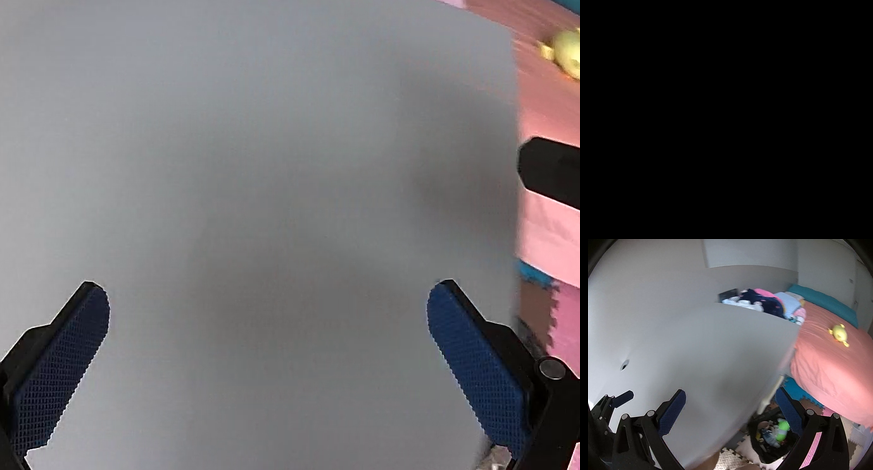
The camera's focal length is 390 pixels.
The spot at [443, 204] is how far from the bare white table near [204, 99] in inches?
7.0 inches
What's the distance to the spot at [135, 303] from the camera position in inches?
7.1 inches
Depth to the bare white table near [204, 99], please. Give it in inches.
10.4 inches
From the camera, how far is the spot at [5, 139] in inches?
9.1 inches
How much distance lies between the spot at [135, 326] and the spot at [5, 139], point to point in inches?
7.4 inches
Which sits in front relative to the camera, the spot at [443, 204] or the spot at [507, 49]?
The spot at [443, 204]
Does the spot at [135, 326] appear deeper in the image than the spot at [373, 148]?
No
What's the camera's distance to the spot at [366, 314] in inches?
7.3 inches
